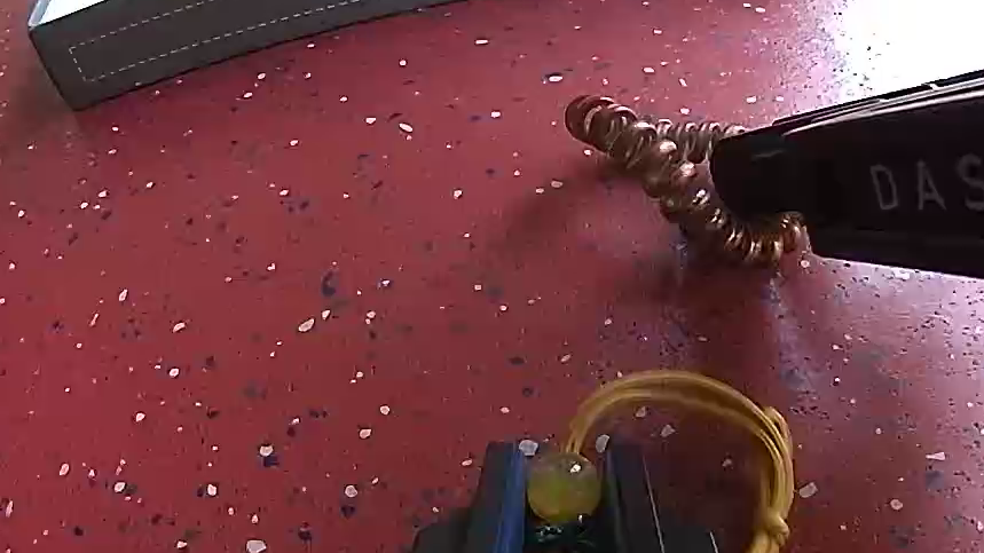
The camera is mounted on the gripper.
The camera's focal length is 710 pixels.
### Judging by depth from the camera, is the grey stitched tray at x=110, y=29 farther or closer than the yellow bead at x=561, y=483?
farther

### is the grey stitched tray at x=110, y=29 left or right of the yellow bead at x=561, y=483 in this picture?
left

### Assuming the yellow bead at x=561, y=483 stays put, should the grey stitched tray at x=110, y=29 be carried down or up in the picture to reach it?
down

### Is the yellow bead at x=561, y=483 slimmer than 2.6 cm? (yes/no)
yes

